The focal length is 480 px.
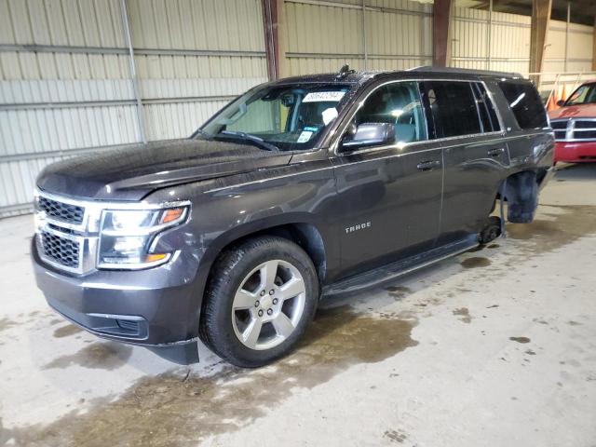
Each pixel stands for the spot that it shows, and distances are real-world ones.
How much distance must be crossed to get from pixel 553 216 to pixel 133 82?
7.13m

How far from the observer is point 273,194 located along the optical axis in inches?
103

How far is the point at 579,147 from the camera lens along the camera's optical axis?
7.96 m

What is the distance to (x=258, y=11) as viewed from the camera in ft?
33.6

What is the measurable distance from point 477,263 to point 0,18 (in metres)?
7.52

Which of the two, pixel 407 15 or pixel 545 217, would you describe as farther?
pixel 407 15

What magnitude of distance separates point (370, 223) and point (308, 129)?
0.73 meters

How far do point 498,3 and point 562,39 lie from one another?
345 cm

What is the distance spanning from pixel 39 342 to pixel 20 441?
110 centimetres

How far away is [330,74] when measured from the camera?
347 centimetres

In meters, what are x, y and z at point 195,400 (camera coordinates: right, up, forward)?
(-0.54, -0.93, 2.51)

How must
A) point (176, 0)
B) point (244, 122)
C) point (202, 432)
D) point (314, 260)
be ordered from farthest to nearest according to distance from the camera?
point (176, 0) > point (244, 122) > point (314, 260) > point (202, 432)

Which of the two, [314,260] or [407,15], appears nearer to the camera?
[314,260]

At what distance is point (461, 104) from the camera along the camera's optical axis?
3.83 m

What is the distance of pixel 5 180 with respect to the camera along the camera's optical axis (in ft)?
25.1

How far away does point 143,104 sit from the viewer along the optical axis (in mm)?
8875

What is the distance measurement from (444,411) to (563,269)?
95.2 inches

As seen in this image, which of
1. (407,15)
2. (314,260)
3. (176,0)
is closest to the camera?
(314,260)

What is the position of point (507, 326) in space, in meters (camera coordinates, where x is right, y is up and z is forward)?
(1.37, -0.67, 3.14)

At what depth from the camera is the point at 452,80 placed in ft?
12.5

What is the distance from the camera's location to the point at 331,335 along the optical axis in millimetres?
3137

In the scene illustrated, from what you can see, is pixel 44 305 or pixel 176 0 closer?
pixel 44 305

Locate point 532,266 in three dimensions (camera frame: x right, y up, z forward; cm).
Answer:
(206, -38, 421)
